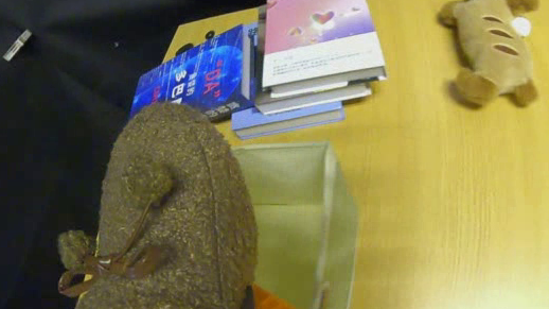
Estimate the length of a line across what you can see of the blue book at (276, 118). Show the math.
Physical span ≈ 16.3 cm
Opposite edges: (232, 126), (342, 107)
Span in the image = √((342 − 232)² + (126 − 107)²) = 112 px
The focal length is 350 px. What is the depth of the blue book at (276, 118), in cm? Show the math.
Depth = focal length × physical span ÷ span in the image = 350 × 16.3 ÷ 112 = 50.9 cm
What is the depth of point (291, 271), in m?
0.391
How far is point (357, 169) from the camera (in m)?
0.434
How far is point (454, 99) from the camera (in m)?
0.411
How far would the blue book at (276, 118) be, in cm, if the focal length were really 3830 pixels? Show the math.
Depth = focal length × physical span ÷ span in the image = 3830 × 16.3 ÷ 112 = 557.4 cm
